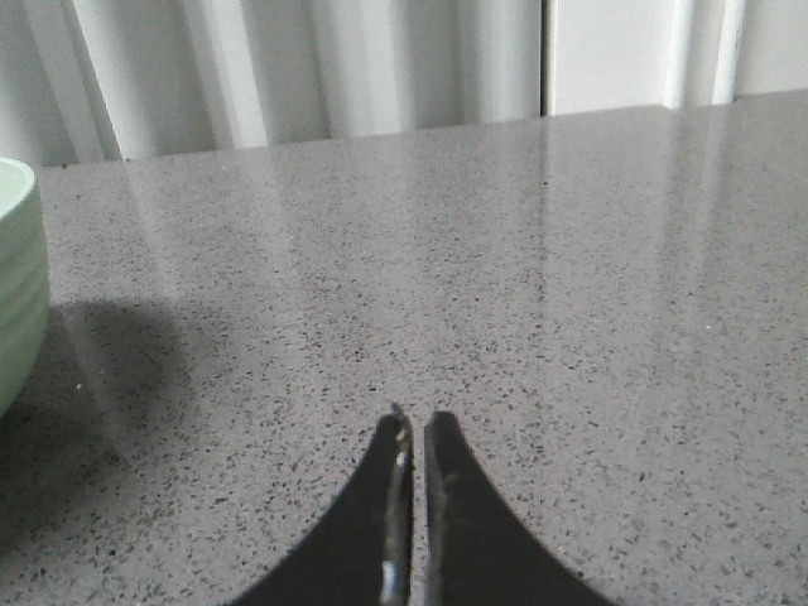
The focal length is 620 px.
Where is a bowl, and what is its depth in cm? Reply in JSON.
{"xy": [23, 251], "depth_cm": 22.4}
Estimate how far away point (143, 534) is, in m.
0.206
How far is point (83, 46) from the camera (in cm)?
60.8
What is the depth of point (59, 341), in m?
0.323
